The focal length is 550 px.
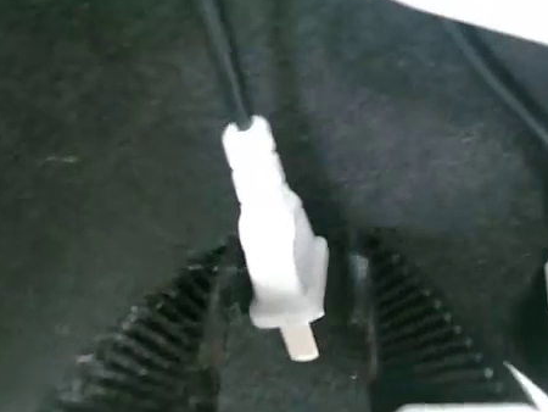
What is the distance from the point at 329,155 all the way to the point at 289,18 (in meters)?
0.029

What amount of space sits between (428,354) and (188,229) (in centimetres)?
5.9

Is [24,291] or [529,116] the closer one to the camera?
[529,116]

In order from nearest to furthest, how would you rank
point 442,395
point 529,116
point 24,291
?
point 442,395 < point 529,116 < point 24,291

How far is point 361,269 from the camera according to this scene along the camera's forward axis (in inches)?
4.53

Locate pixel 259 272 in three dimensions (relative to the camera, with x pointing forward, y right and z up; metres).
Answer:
(0.110, -0.003, -0.013)

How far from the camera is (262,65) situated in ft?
0.351

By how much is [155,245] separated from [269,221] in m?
0.036

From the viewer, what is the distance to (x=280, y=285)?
0.110m

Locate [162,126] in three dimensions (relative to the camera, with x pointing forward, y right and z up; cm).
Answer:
(11.4, -2.3, 1.6)

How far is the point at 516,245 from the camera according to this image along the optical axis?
0.121 metres

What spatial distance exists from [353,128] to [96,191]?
0.057 metres

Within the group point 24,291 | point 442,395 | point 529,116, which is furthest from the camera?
point 24,291

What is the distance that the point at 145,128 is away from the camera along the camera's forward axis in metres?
0.115

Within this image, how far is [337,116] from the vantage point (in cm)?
11.1

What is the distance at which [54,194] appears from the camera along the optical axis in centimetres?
12.4

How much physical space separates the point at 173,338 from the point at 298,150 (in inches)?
1.74

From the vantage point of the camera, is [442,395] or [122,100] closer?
[442,395]

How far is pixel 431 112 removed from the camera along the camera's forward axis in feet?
0.356

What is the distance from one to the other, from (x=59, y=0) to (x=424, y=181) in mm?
80

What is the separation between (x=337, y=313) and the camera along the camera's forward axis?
0.132 metres

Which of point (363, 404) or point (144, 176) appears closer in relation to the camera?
point (144, 176)

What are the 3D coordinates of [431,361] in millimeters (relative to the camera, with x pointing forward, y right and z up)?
(92, 26, -26)
